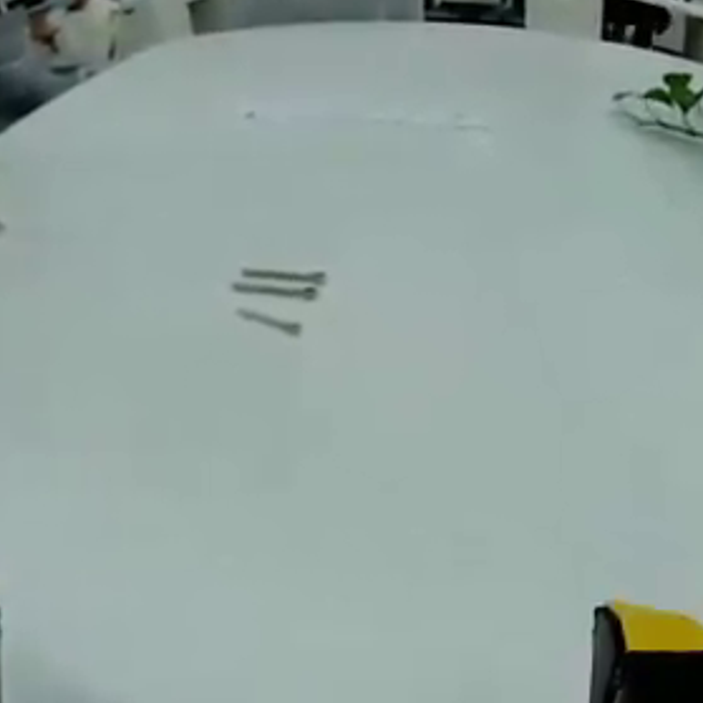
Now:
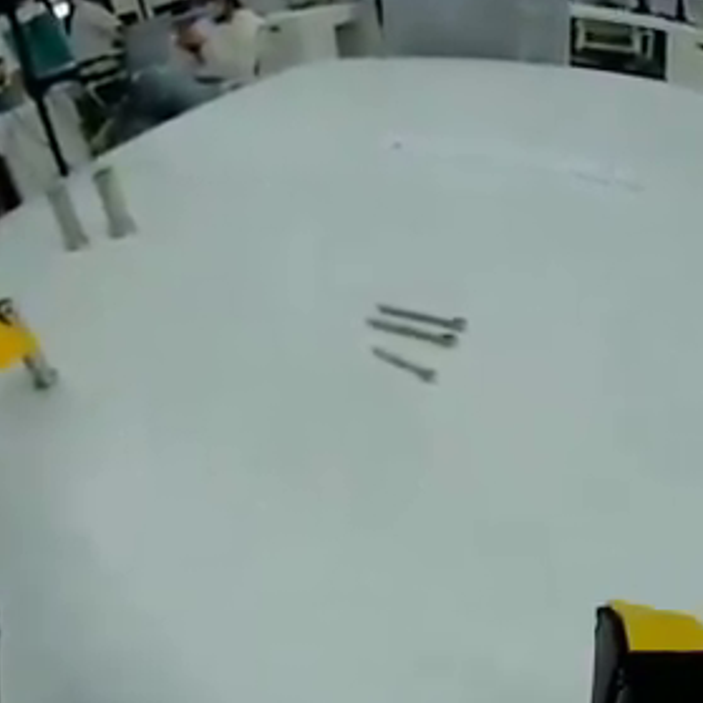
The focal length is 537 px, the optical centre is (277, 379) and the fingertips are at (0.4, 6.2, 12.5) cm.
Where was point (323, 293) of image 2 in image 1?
[185, 267]
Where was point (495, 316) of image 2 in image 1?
[359, 267]
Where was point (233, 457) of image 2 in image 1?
[114, 433]
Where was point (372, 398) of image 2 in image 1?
[238, 361]
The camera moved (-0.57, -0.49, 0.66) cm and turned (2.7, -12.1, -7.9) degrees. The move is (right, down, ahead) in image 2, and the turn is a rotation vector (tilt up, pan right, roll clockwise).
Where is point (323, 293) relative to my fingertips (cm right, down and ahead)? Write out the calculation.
Match in image 1: (185, 267)
Lens distortion: small
Corrected for the turn = (185, 267) rotated by (-2.7, 12.1, 7.9) degrees = (313, 291)
Disparity in x = 313 − 323 = -10 px
Pixels from centre = 313 − 277 = 36 px
Depth = (focal length × move right − pixels from centre × move ahead) / disparity = (537 × (-0.57) − 36 × 0.66) / (-10) = (-306.09 − 23.76) / (-10) = -329.85 / (-10) = 33.0 cm
Right of the camera = (x − centre x) × depth / focal length = (323 − 277) × 33.0 / 537 = 2.8 cm
Down from the camera = (y − centre y) × depth / focal length = (293 − 379) × 33.0 / 537 = -5.3 cm
From the fingertips = (right, down, depth) − fingertips = (2.8, -5.3, 33.0) − (0.4, 6.2, 12.5) = (2.4, -11.5, 20.5) cm
Between the fingers? no
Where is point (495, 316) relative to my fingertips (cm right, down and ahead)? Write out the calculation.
Match in image 1: (359, 267)
Lens distortion: too large to triangulate
Depth by eye ≈ 28.3 cm
Right of the camera ≈ 12.2 cm
Down from the camera ≈ -3.5 cm
From the fingertips = (right, down, depth) − fingertips = (12.2, -3.5, 28.3) − (0.4, 6.2, 12.5) = (11.8, -9.7, 15.8) cm
Between the fingers? no
